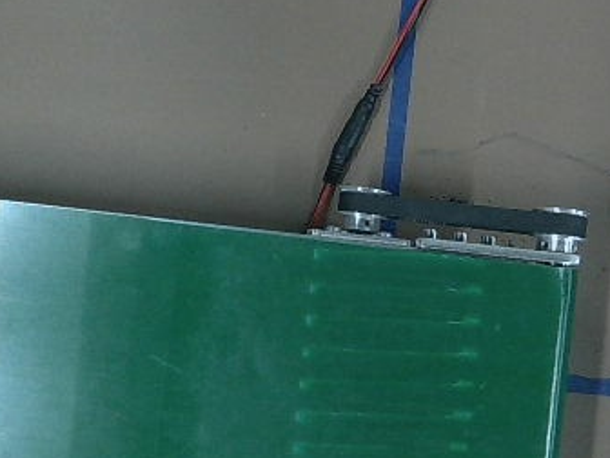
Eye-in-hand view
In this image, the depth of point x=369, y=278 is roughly 39.1 cm.
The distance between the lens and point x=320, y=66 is 46.4 cm.
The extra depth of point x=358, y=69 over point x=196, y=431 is 6.9 cm.
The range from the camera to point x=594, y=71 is 45.8 cm.
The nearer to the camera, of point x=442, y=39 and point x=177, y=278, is point x=177, y=278.
